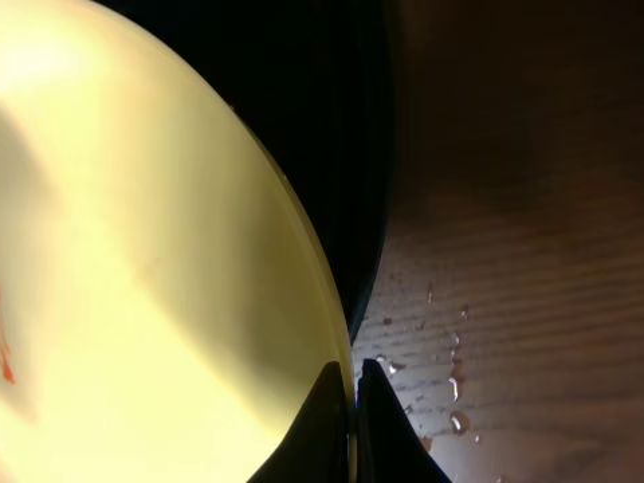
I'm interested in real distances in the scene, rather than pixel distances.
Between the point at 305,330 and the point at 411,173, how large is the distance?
0.249ft

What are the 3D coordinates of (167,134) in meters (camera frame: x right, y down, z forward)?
(-0.038, -0.026, 0.109)

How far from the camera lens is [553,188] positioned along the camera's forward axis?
0.148 meters

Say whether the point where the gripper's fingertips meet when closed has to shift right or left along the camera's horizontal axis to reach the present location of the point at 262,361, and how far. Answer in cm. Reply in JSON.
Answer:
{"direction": "left", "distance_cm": 2.0}

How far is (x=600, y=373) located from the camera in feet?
0.503

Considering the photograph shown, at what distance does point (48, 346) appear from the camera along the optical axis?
0.134 m

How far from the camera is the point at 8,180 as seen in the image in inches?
5.10

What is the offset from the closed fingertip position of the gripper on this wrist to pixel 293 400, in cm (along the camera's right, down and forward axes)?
(-1.2, 0.5, 1.3)

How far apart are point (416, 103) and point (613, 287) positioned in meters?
0.096

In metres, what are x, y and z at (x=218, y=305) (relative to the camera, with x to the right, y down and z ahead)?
(-0.026, 0.016, 0.111)

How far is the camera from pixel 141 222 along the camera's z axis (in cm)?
11.6

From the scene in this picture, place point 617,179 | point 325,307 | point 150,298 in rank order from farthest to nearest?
point 617,179, point 150,298, point 325,307

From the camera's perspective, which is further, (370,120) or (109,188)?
(370,120)

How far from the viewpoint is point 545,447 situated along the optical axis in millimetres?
159

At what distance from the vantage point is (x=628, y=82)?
0.141 meters

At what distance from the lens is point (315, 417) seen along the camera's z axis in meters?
0.068

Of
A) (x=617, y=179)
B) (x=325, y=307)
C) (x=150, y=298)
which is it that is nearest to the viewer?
(x=325, y=307)

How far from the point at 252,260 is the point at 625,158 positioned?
132 millimetres

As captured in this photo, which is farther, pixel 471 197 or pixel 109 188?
pixel 471 197

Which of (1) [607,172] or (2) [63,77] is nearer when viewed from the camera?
(2) [63,77]

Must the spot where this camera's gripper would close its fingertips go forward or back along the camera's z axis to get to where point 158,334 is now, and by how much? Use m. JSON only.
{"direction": "forward", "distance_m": 0.025}

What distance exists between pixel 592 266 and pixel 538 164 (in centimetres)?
4.2

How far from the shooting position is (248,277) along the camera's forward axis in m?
0.106

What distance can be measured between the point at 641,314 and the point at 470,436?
77 mm

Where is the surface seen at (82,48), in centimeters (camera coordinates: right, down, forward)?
(-5.9, -4.8, 11.0)

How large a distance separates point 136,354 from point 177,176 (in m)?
0.052

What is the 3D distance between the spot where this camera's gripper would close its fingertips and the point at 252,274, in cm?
3.6
